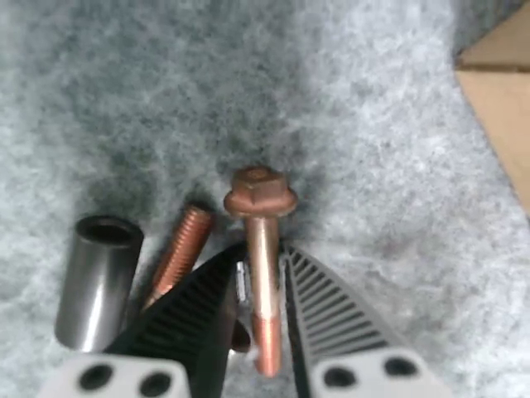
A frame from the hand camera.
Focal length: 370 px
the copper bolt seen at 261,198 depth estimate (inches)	4
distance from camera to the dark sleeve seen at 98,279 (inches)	4
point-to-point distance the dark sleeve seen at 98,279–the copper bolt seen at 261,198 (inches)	2
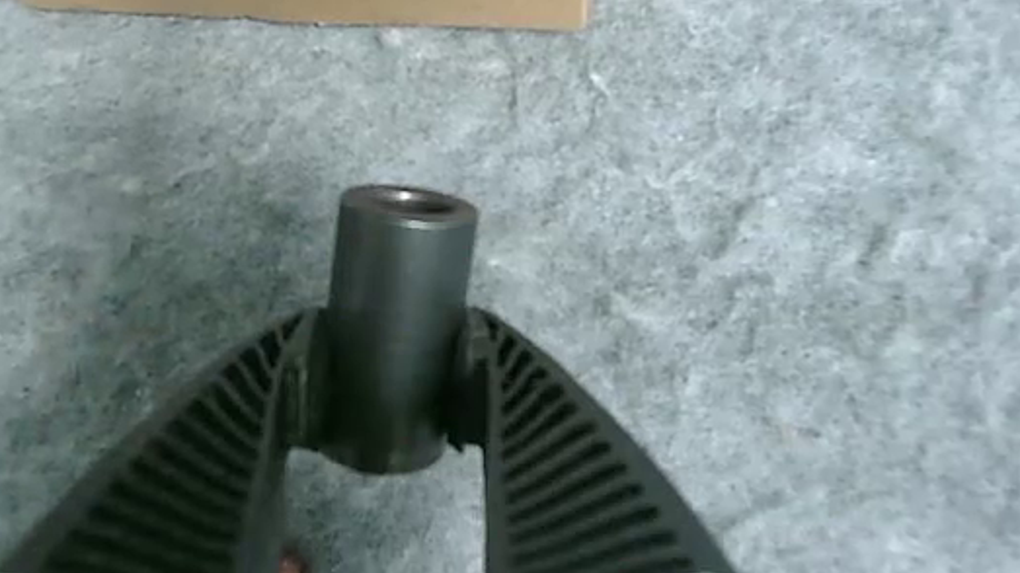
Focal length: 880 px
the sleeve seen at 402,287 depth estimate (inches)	5
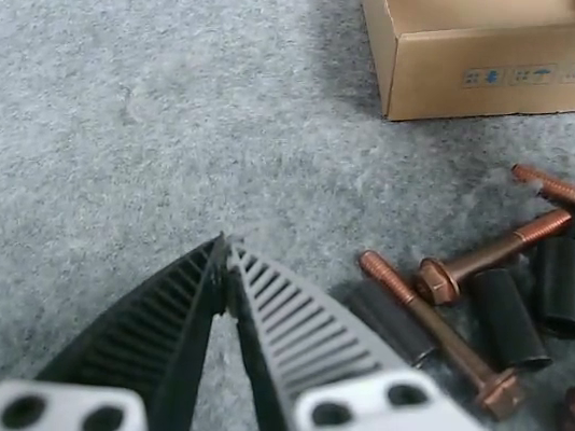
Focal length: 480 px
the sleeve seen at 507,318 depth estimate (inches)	7
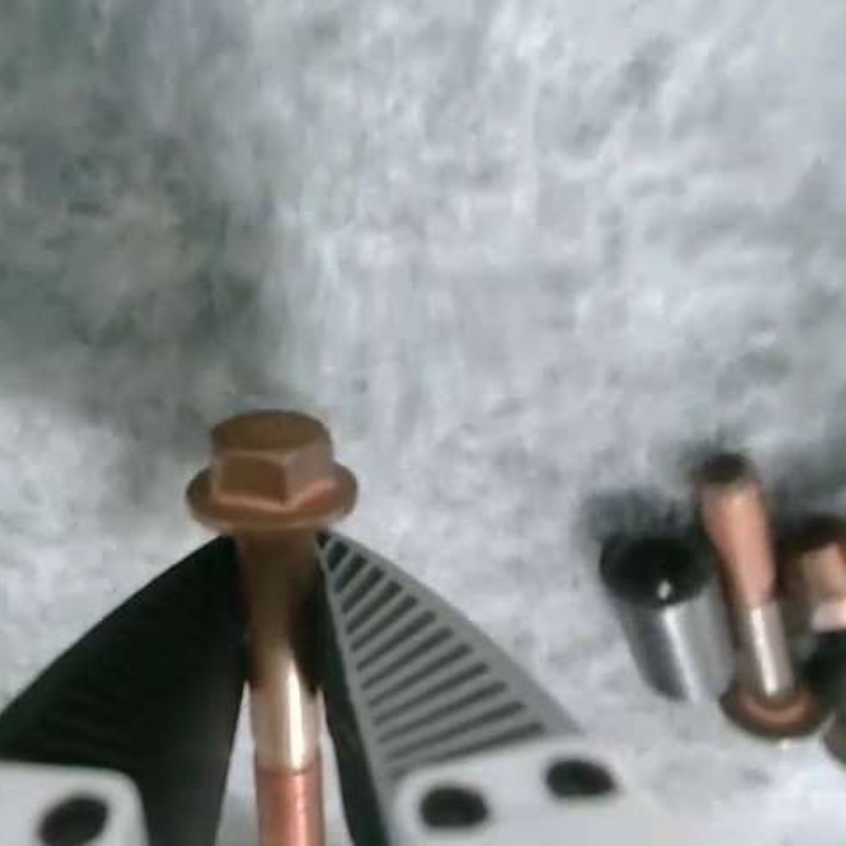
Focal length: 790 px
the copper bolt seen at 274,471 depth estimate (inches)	4
